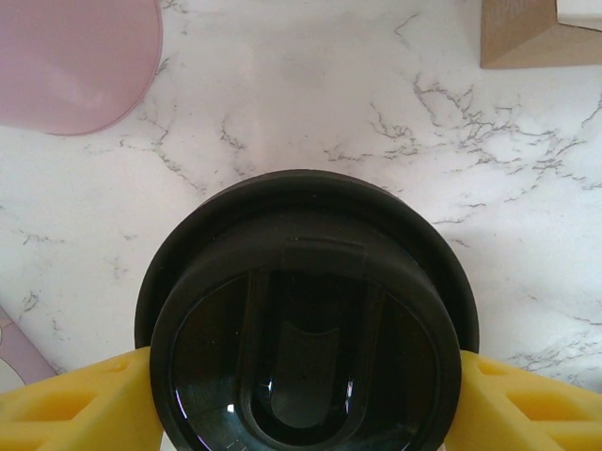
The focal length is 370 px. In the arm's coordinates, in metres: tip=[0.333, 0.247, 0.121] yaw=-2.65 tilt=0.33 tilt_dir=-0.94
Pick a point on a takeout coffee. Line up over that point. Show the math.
Takeout coffee: pixel (306, 329)
Spot straight below the gripper: (302, 369)
Gap right in the image ≈ 0.001 m
Gap up in the image ≈ 0.015 m
Image right, in the arm's axes = (cos(yaw), sin(yaw)) = (cos(-2.65), sin(-2.65)) = (-0.882, -0.472)
Image up, in the arm's axes = (-sin(yaw), cos(yaw)) = (0.472, -0.882)
Move = gap right * image right + gap up * image up = 0.001 * (-0.882, -0.472) + 0.015 * (0.472, -0.882) = (0.006, -0.014) m
New position = tip + move = (0.333, 0.247) + (0.006, -0.014) = (0.339, 0.233) m
Length of the move = sqrt(0.006^2 + (-0.014)^2) = 0.015 m
Lined up to begin with (within 0.02 m)? 0.015 < 0.02, so yes
